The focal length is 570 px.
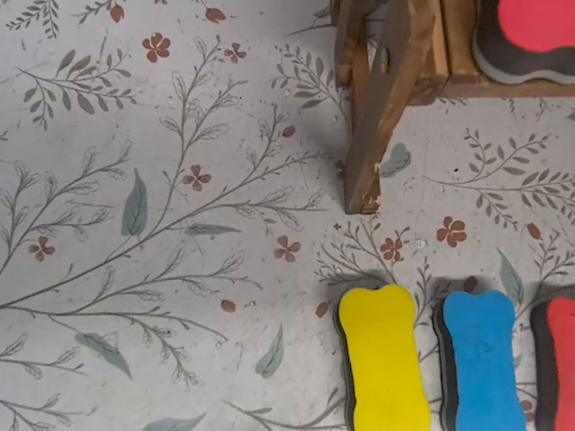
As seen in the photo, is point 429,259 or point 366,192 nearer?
point 366,192

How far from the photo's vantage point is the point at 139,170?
318 millimetres

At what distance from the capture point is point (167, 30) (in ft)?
1.12

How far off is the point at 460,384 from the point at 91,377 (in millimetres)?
183

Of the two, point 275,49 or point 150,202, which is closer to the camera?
point 150,202

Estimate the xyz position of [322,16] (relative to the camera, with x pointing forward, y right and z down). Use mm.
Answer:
(347, 22, -113)

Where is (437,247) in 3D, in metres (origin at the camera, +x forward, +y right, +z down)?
(0.311, 0.084, 0.017)

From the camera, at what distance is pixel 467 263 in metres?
0.31

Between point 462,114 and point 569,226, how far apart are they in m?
0.09

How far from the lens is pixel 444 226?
1.032 feet

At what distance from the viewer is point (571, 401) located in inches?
10.73

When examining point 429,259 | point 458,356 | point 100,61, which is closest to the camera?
point 458,356

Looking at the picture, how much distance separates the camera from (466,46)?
0.575 ft

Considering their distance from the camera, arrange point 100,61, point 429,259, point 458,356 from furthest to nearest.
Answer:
point 100,61 > point 429,259 > point 458,356

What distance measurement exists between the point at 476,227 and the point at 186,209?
0.16 metres

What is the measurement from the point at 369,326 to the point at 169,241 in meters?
0.11

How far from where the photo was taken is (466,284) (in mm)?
306

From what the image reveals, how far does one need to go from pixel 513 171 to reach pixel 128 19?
0.24 meters

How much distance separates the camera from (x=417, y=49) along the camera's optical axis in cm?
16.2

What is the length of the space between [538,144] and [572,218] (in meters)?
0.04

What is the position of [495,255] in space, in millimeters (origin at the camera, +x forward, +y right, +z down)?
(311, 117, 21)

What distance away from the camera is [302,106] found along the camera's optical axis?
330 mm

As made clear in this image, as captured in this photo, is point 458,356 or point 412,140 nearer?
point 458,356
